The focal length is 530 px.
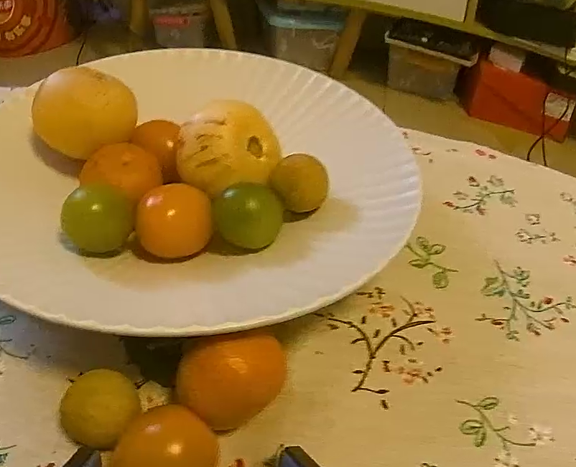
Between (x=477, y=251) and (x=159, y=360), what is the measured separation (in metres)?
0.16

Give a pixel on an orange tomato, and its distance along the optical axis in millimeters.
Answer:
(164,458), 139 millimeters

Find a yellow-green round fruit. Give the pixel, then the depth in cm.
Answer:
(99,407), 15.5 cm

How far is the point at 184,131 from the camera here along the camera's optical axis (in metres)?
0.23

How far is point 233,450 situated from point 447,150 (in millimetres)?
232

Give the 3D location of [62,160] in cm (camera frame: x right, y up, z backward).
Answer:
(-11.1, 4.0, -25.1)

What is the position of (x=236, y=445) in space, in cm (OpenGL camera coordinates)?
(-1.6, -7.1, -16.8)

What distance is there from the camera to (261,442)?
6.64 inches

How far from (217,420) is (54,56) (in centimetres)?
122.7

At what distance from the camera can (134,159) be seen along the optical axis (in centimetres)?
22.7

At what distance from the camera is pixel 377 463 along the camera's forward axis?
6.55 inches

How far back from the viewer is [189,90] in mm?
295

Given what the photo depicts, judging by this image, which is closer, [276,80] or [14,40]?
[276,80]

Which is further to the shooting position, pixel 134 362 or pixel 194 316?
pixel 134 362

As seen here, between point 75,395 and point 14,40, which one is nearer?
point 75,395

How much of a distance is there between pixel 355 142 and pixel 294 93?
0.05 meters

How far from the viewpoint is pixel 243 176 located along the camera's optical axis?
0.23 metres

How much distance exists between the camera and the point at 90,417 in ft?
0.50

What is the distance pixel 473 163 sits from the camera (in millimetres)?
314
